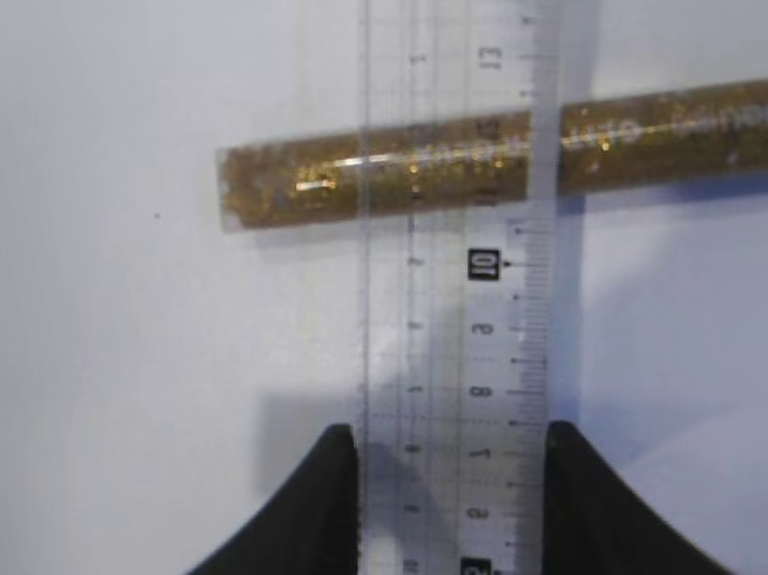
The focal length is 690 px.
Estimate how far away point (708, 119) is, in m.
0.101
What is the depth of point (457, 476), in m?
0.114
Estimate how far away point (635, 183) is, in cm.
10.8
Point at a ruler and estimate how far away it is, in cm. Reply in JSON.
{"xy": [457, 282], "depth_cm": 11.1}
